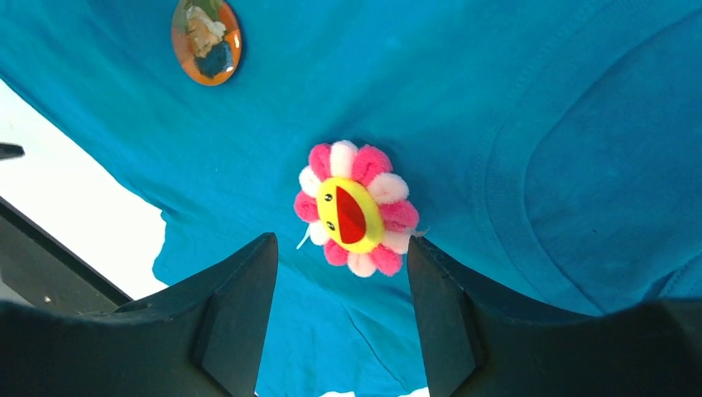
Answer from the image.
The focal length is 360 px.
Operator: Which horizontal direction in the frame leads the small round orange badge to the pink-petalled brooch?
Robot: Right
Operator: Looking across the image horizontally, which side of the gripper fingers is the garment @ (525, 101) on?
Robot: Right
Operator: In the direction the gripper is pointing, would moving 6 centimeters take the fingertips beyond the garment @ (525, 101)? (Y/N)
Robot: Y
